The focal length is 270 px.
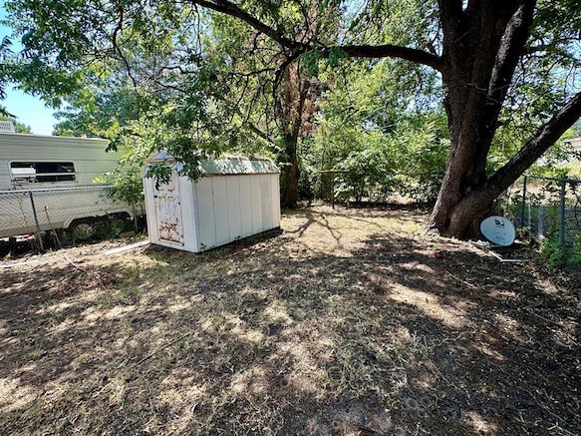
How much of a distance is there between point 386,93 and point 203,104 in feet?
21.6

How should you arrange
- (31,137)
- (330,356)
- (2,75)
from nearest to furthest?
(330,356)
(2,75)
(31,137)

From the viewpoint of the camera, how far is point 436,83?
728 cm

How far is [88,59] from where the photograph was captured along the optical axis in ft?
16.7

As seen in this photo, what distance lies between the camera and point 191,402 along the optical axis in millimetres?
1815

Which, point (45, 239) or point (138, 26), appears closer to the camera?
point (138, 26)

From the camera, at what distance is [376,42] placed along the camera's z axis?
20.4 feet

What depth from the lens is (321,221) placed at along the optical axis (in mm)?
7570

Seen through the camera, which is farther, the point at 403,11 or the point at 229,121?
the point at 403,11

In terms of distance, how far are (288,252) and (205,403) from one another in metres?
3.27

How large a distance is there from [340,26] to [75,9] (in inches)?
200

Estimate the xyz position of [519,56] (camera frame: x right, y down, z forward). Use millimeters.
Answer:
(4063, -2872, 4825)

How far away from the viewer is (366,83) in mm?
9101

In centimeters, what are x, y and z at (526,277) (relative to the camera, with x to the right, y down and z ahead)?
(301, 75, 356)

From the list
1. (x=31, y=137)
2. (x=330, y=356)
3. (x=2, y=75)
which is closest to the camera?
(x=330, y=356)

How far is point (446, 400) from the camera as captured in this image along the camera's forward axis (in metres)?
1.79

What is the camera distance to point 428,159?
344 inches

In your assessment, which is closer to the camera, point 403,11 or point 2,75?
point 2,75

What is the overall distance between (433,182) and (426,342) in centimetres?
793

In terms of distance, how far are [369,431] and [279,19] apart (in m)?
5.51

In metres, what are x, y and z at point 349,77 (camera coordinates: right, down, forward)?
(1.50, -3.61, 6.93)

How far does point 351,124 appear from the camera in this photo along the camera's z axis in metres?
10.1

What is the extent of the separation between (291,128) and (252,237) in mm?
4169
